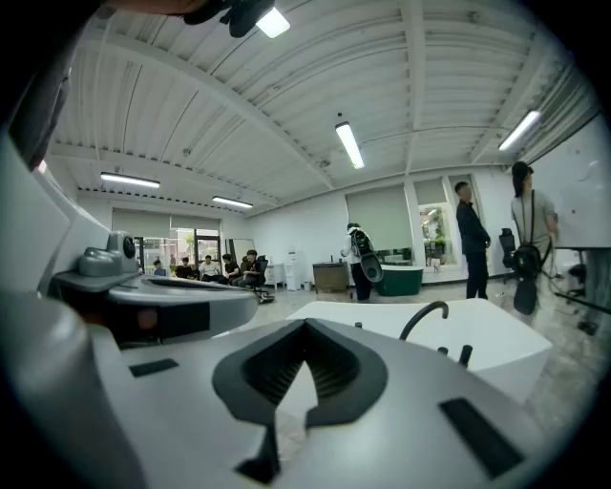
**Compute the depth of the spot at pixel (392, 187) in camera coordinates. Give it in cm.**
322.7 cm.

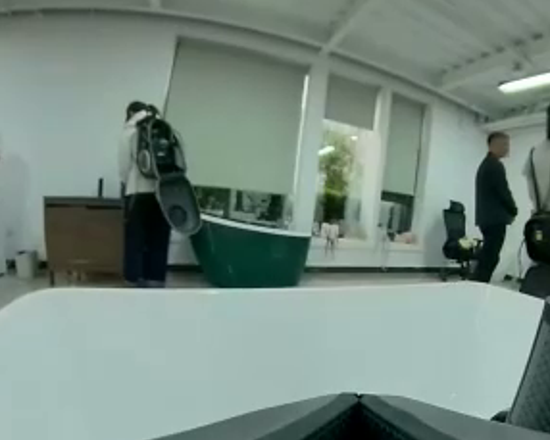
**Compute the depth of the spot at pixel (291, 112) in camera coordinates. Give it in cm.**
349.4 cm.

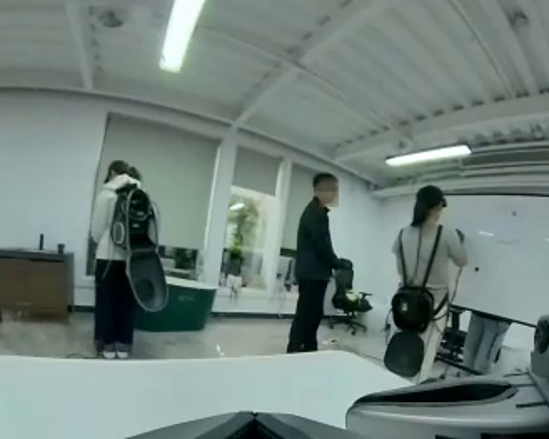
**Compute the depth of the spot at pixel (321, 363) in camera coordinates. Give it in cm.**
94.3 cm.

